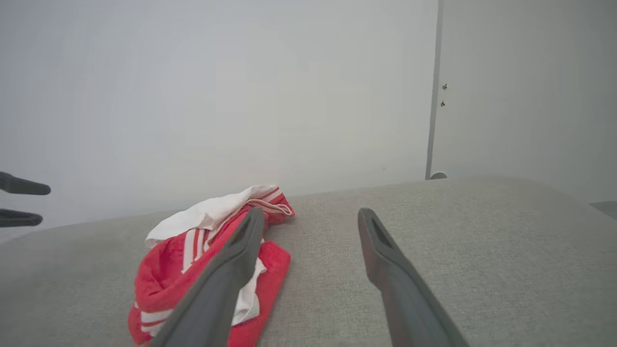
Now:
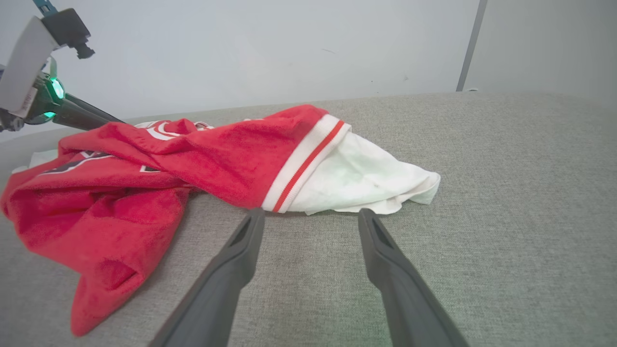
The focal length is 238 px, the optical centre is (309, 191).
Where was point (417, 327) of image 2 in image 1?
on the gripper
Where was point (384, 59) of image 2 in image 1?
[366, 156]
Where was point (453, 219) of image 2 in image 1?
[445, 285]
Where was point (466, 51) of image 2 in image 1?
[428, 147]
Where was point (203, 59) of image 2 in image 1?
[218, 162]
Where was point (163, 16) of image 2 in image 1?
[187, 132]
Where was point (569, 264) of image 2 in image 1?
[535, 311]
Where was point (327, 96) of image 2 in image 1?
[322, 185]
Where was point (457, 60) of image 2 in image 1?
[422, 154]
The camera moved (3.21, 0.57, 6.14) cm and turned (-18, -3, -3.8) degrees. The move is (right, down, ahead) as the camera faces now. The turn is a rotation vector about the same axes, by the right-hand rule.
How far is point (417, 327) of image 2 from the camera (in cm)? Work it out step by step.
In image 1: it moves with the camera, so can't triangulate
Depth ≈ 6.0 cm
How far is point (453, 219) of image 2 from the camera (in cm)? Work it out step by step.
In image 1: (445, 285)
Lens distortion: small
Without the rotation = (445, 285) rotated by (18, 3, 3.8) degrees = (447, 216)
Disparity in x = 447 − 453 = -6 px, too small to triangulate
Depth ≈ 15.9 cm
